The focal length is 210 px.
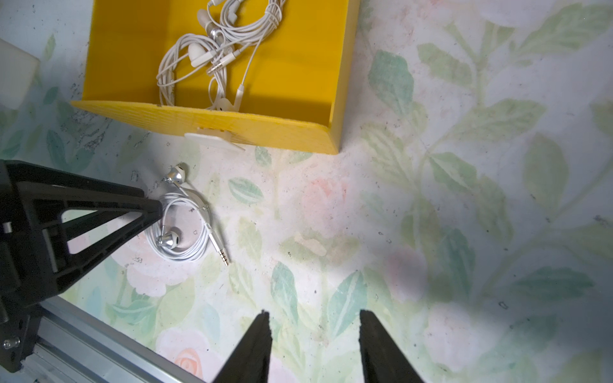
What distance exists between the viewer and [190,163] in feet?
0.674

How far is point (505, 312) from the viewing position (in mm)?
148

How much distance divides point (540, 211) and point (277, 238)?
190 mm

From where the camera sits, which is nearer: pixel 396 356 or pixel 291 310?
pixel 396 356

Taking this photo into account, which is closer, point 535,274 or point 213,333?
point 535,274

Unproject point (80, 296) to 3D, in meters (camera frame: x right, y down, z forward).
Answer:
(-0.244, 0.097, 0.229)

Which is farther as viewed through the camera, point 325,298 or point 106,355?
point 106,355

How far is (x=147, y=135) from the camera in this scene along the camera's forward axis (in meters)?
0.218

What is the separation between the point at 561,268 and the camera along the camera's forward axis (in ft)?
0.468

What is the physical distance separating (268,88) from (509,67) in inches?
7.13

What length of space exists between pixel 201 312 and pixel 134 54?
0.216m

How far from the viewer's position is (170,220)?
20.8 cm

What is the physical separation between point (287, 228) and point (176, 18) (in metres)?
0.213

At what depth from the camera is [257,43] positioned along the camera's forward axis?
0.576ft

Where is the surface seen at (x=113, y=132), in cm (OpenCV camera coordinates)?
(-20.8, -6.5, 22.7)

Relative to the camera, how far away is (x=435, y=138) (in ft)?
0.529

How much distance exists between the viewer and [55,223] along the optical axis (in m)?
0.127
